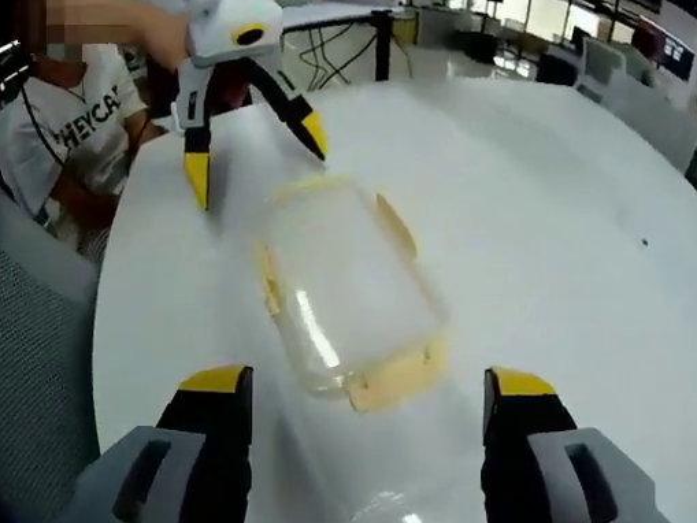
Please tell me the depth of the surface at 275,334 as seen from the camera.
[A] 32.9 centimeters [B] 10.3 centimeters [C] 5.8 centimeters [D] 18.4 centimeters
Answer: D
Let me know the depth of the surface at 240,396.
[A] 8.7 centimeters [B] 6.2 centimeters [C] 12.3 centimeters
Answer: A
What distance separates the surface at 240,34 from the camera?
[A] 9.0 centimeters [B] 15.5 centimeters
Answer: B
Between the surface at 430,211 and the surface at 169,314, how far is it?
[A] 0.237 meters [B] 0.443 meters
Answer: A
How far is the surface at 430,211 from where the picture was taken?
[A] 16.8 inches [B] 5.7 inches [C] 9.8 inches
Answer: C
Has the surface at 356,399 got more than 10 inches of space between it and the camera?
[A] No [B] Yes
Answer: A
